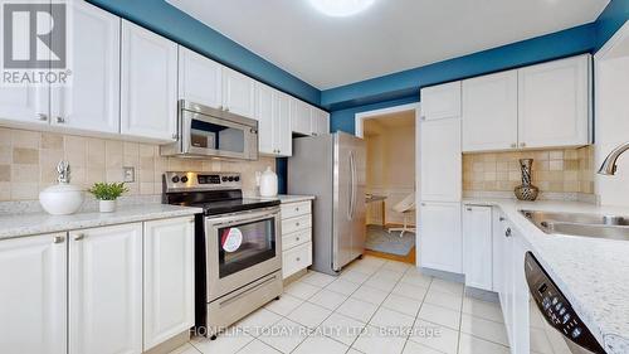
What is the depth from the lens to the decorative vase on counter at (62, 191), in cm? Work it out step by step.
Edge pixels: (62, 160), (61, 215)
True span parallel to the image plane ≈ 30.5 cm
Span in pixels = √((62 - 61)² + (215 - 160)²) = 55 px
Focal length ≈ 250 px
Distance = focal length × true span / span in pixels = 250 × 30.5 / 55 = 138.6 cm
